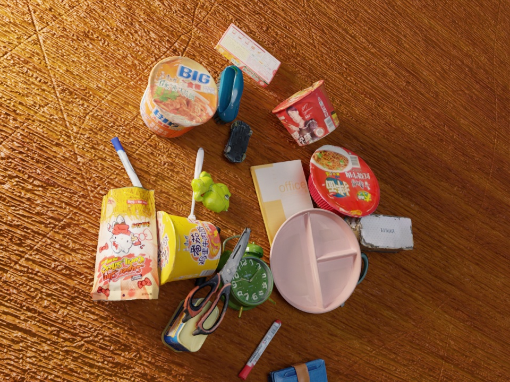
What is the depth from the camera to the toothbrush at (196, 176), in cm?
103.7
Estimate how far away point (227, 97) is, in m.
1.073
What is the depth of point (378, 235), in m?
1.160
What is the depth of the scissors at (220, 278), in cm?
90.2
